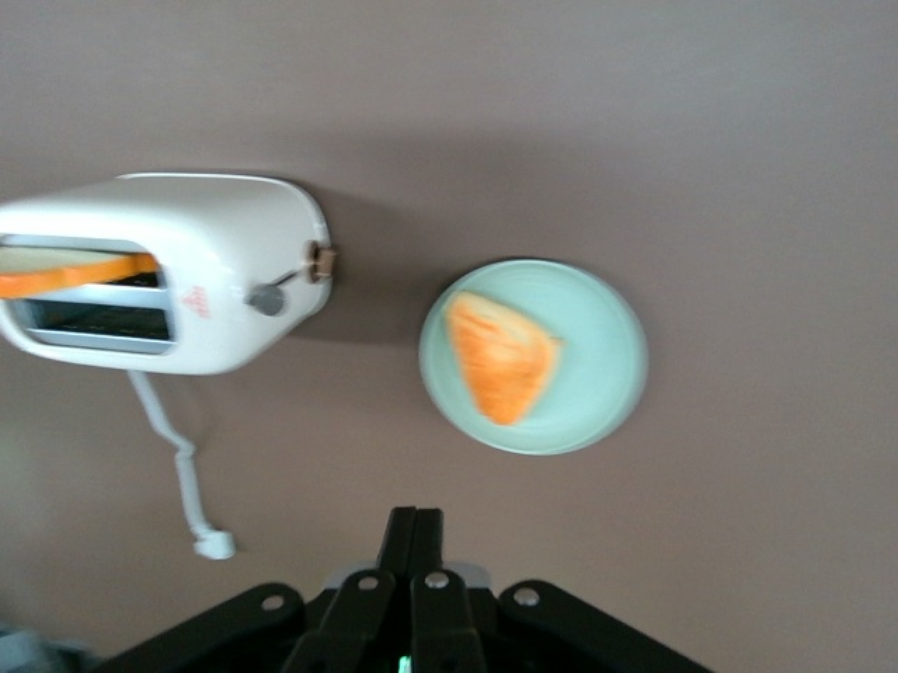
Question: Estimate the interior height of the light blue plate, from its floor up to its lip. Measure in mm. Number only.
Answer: 10

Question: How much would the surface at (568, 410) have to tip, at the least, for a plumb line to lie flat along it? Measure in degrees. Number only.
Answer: 85

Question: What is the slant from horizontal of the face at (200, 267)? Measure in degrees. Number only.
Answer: 7

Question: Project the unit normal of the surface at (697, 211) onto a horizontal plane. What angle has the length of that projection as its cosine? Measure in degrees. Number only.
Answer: 90

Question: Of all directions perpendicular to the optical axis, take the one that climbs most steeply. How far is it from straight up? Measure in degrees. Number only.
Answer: 64

